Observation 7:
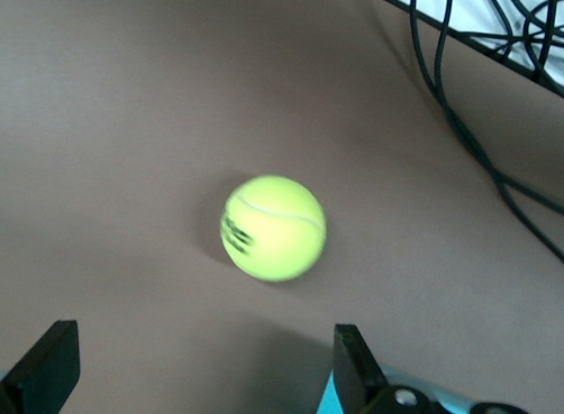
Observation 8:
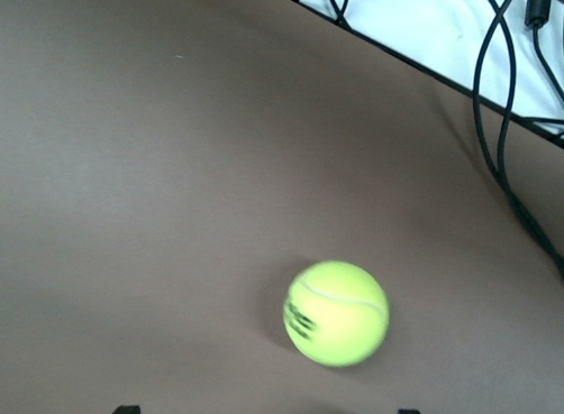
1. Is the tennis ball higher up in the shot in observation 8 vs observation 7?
no
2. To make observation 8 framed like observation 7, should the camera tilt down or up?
down
